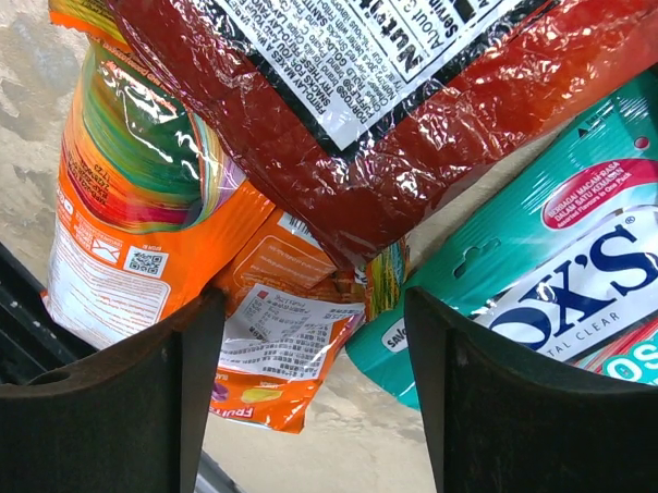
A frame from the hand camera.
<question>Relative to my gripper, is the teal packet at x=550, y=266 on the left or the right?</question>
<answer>For the teal packet at x=550, y=266, it's right.</answer>
